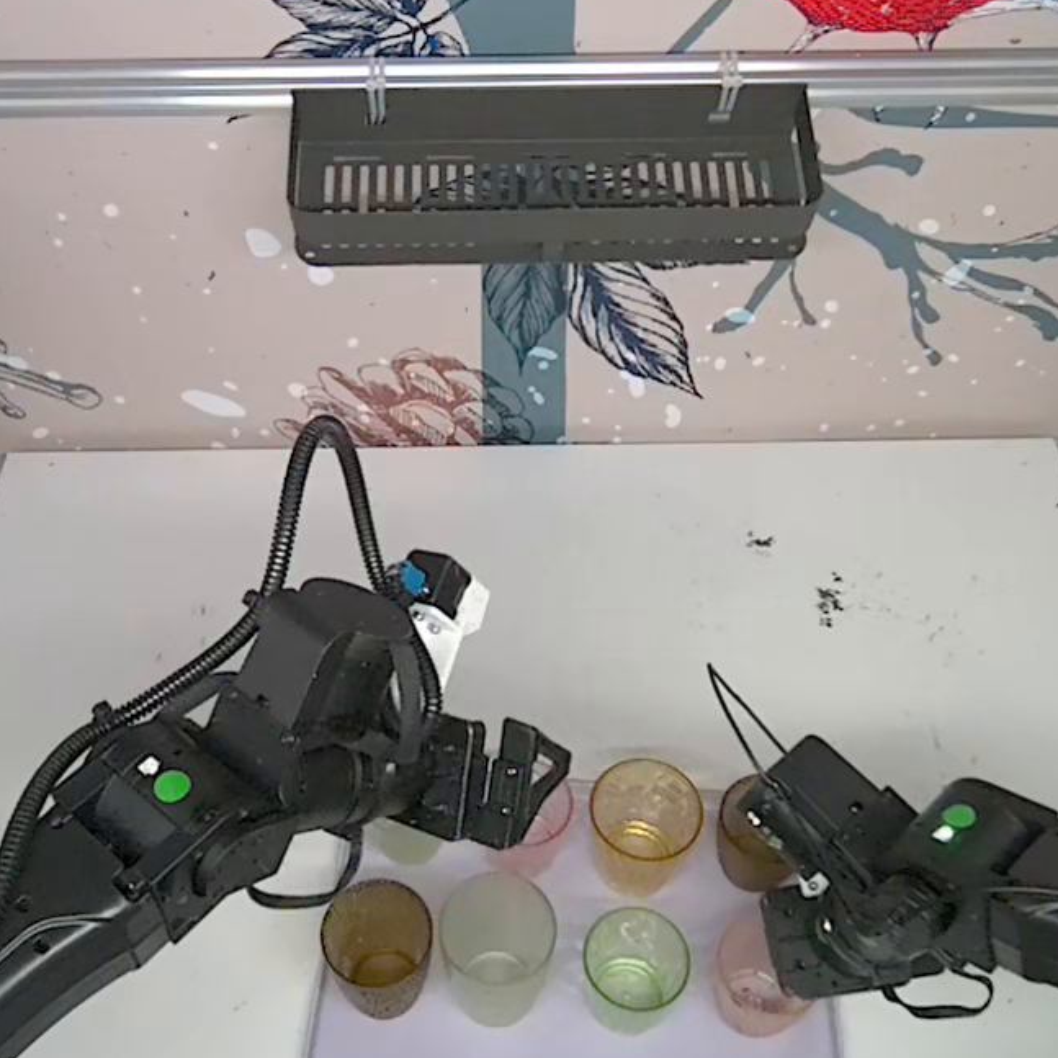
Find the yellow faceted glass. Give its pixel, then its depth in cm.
(640, 820), 94.1 cm
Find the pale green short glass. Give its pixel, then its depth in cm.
(401, 842), 93.9 cm
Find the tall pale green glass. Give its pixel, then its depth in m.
(496, 927), 0.816 m
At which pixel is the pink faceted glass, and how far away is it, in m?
(561, 813), 0.881 m
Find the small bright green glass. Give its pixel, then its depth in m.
(636, 960), 0.874 m
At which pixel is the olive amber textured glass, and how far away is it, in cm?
(378, 941), 85.4 cm
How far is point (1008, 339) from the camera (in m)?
1.168
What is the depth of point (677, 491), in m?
1.216
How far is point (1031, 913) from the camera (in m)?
0.540
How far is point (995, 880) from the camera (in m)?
0.558
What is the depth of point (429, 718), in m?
0.636
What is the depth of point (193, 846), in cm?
48.4
